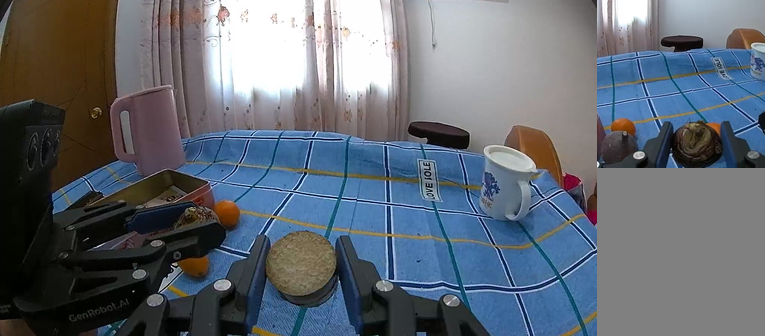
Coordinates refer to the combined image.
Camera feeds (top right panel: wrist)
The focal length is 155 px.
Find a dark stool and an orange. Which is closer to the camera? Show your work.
Dark stool: at (682, 41), depth ≈ 203.5 cm
Orange: at (623, 126), depth ≈ 20.3 cm
Compare the depths: 20.3 < 203.5
Closer: orange
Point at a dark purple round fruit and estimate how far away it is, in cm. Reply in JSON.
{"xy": [620, 148], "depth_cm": 15.0}
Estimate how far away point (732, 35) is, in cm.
177.6
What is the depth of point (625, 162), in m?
0.07
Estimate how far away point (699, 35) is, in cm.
247.3
